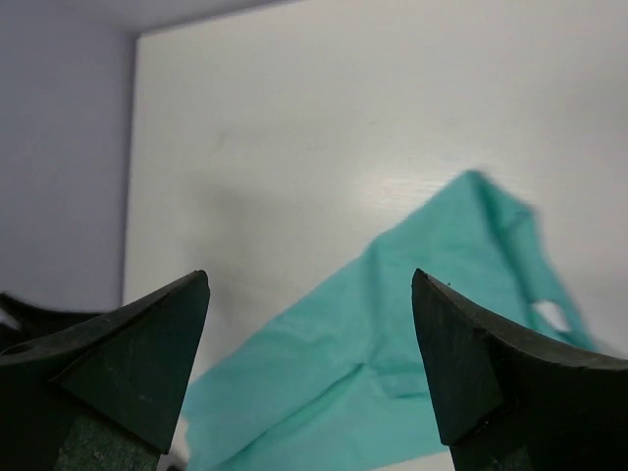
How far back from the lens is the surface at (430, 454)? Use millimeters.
386 millimeters
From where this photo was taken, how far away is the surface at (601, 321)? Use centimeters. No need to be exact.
30 centimeters
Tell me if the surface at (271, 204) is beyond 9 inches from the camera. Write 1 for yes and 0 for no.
1
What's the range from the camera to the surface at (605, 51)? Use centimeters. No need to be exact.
29 centimeters
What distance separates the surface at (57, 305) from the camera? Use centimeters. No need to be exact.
65 centimeters
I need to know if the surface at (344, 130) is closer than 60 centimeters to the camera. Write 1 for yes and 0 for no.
1
